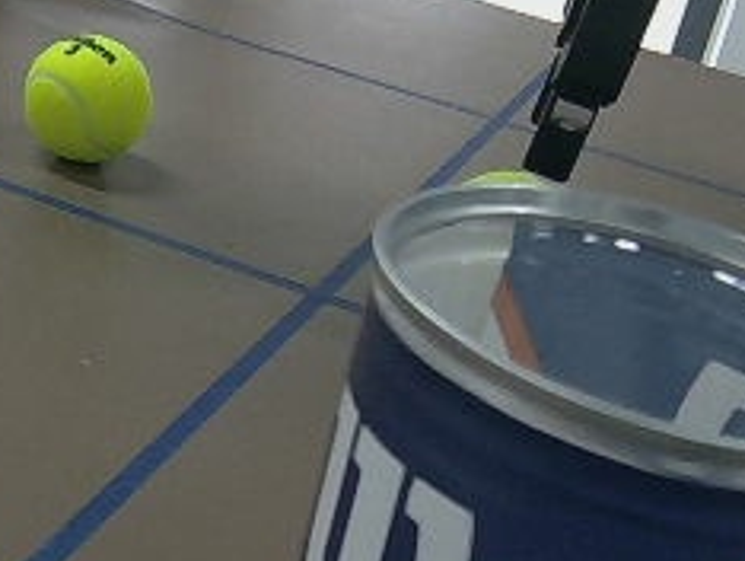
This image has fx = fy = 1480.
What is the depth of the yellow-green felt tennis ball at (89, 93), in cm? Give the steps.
Physical span ≈ 6.4 cm
Edge pixels: (89, 36), (89, 160)
Apparent span = 160 - 36 = 124 px
Distance from the camera = focal length × physical span / apparent span = 1480 × 6.4 / 124 = 76.4 cm
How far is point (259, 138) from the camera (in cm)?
90.3
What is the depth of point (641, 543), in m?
0.166
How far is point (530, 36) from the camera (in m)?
1.305
